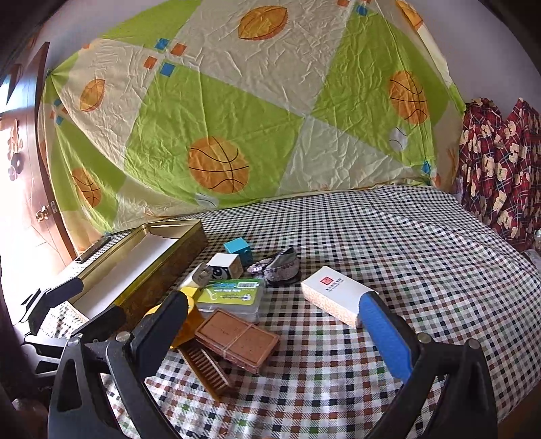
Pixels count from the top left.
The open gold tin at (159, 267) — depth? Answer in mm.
About 271 millimeters
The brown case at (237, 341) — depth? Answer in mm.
About 169 millimeters
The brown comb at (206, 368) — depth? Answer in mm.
About 153 millimeters
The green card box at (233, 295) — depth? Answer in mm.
About 222 millimeters
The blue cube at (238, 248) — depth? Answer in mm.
About 305 millimeters
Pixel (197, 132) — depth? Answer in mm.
About 451 millimeters
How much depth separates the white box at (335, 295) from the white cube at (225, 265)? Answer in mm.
About 75 millimeters
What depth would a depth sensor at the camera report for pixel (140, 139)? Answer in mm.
About 448 millimeters
